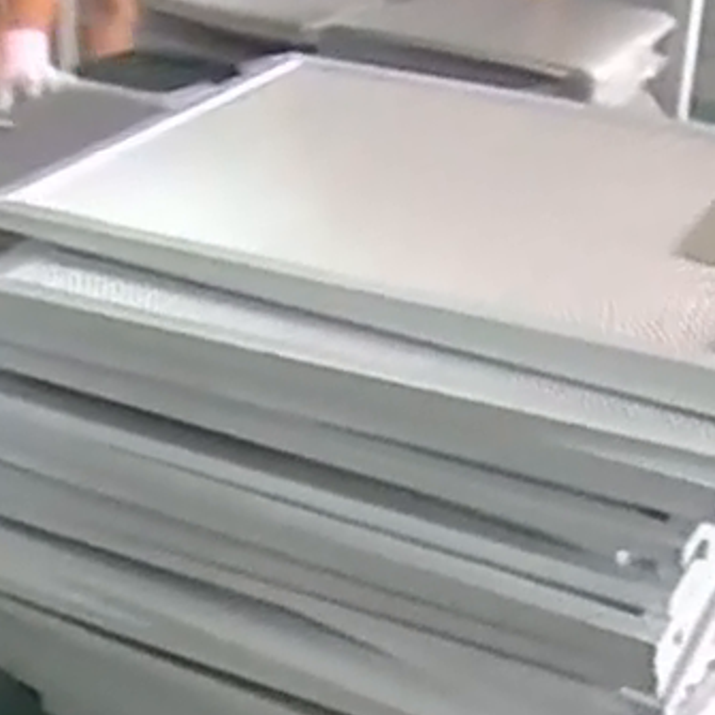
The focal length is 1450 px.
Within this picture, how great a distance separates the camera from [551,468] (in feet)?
1.759

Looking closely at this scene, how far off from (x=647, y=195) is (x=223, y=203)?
0.633 feet

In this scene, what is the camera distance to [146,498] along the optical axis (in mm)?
647

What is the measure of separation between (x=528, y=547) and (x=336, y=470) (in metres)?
0.088

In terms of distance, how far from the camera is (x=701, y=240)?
0.601 metres

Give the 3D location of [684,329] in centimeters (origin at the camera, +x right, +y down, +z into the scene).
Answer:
(12.0, -1.0, 52.9)

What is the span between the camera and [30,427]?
659 millimetres

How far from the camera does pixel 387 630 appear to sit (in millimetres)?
609

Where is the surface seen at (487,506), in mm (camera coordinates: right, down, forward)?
(50, 58, 558)

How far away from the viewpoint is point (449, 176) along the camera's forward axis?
67.3cm

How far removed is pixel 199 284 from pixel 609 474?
18.7cm

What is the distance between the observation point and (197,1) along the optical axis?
70.83 inches

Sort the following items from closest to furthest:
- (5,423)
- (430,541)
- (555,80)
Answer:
1. (430,541)
2. (5,423)
3. (555,80)

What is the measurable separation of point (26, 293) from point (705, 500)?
0.287 meters

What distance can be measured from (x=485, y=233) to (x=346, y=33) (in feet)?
3.606

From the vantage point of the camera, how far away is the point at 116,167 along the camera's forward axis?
66.1 centimetres

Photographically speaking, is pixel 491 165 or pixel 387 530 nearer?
pixel 387 530

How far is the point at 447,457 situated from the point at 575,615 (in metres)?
0.077

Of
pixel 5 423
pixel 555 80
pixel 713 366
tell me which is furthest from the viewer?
pixel 555 80

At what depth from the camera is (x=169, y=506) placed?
643 mm

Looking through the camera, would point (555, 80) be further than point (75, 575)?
Yes

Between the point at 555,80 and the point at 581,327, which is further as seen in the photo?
the point at 555,80

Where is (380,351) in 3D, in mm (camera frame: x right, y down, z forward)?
(9, -3, 569)
